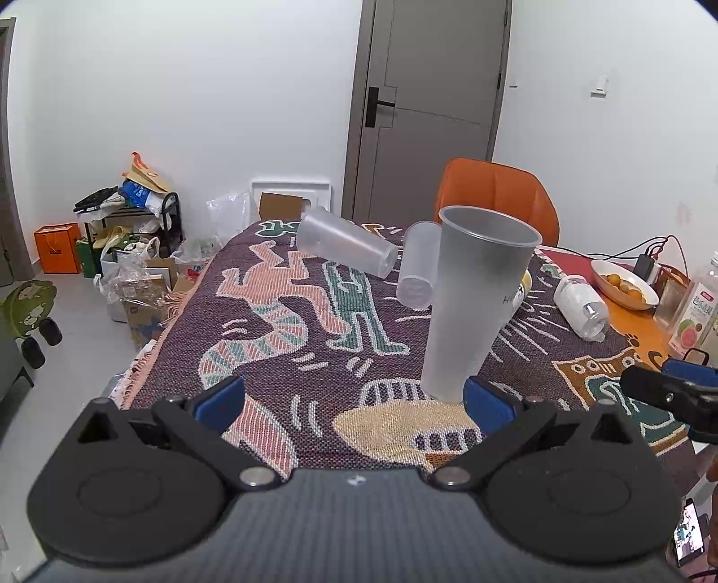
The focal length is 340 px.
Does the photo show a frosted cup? yes
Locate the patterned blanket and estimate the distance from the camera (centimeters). 287,323, 40 cm
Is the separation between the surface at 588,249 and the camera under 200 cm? yes
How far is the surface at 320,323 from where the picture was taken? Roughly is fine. about 40 cm
